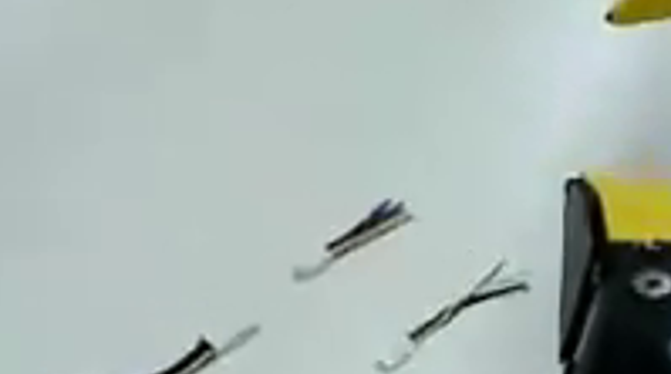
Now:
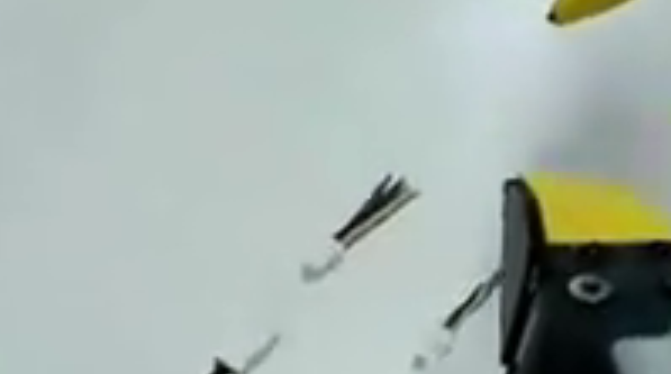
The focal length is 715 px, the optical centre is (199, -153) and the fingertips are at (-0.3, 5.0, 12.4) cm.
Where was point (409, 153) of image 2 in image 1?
[420, 178]
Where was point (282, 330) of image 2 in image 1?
[263, 321]
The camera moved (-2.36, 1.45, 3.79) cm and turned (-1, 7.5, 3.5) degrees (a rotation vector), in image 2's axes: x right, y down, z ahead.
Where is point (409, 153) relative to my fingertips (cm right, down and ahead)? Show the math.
In image 1: (420, 178)
Lens distortion: too large to triangulate
Estimated depth ~ 32.7 cm
Right of the camera ~ 10.6 cm
Down from the camera ~ 15.5 cm
From the fingertips = (right, down, depth) - fingertips = (10.6, 15.5, 32.7) - (-0.3, 5.0, 12.4) = (10.9, 10.5, 20.3) cm
Between the fingers? no
